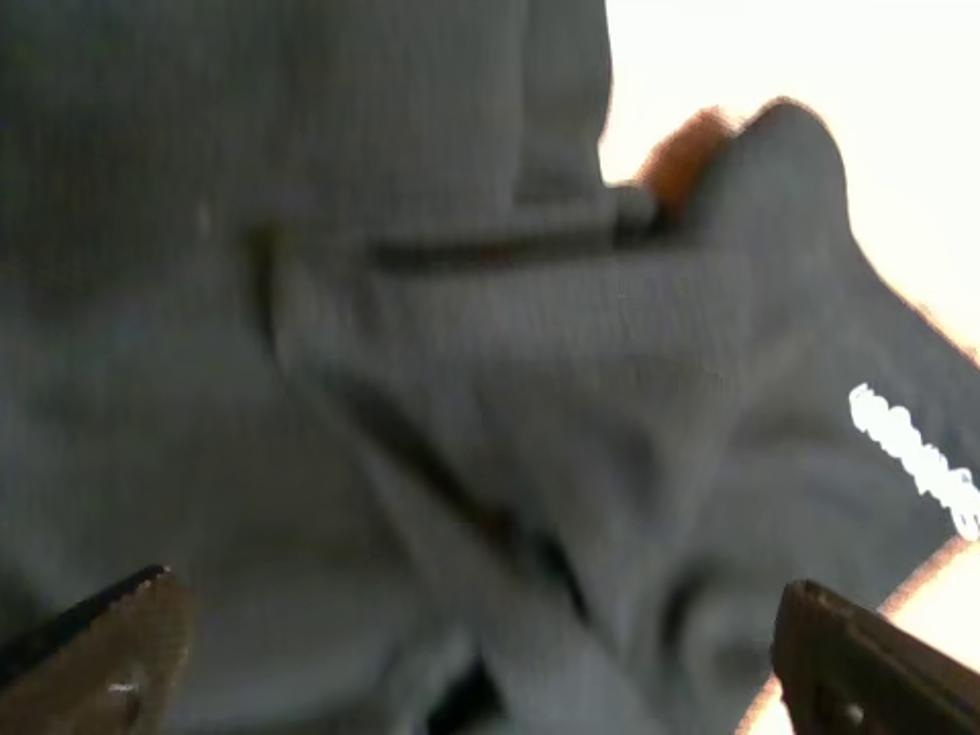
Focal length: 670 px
[request] Can you see if the white logo is left of the fingertips? Answer yes or no.
[reply] no
[request] Along the approach axis only, how far from the fingertips to the white logo? A rough figure will do.
[reply] about 11 cm
